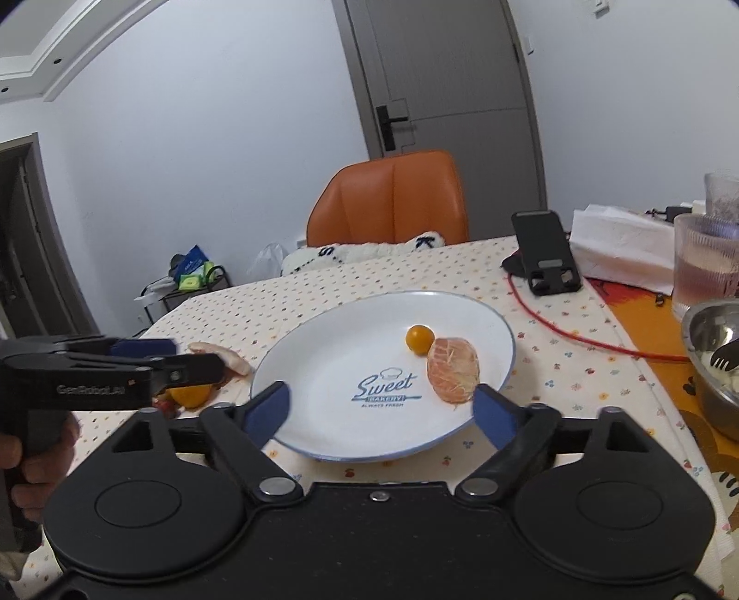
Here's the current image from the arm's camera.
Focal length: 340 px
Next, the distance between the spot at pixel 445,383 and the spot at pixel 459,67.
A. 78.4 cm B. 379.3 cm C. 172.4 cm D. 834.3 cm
C.
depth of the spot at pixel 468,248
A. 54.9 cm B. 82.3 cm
A.
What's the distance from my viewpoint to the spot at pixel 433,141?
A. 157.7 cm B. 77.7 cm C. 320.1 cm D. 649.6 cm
A.
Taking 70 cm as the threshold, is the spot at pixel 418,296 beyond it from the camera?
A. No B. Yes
A.
